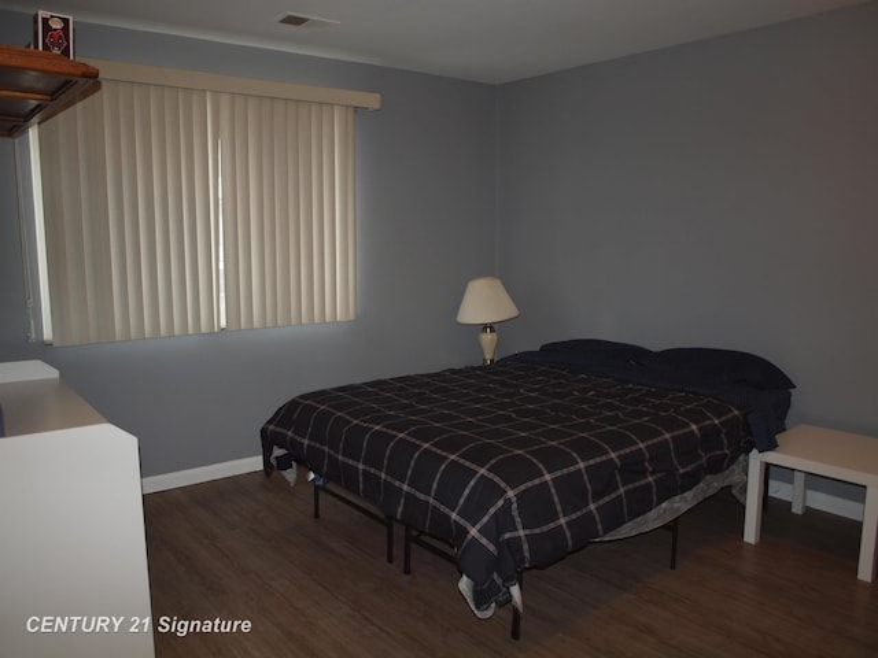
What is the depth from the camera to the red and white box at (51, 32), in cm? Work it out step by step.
Edge pixels: (38, 11), (72, 58)
True span across the line of sight ≈ 18.0 cm
Span in pixels = sqrt((72 - 38)^2 + (58 - 11)^2) = 58 px
Focal length ≈ 700 px
Distance from the camera = focal length * true span / span in pixels = 700 * 18.0 / 58 = 217.2 cm
